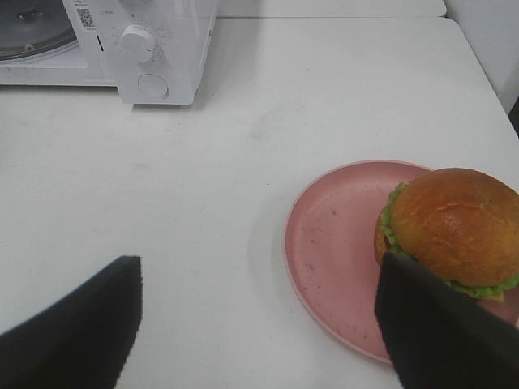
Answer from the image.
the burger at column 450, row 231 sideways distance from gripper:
right 0.143 metres
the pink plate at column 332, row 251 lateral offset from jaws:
right 0.075 metres
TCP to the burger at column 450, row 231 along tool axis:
0.162 metres
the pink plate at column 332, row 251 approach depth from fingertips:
0.235 metres
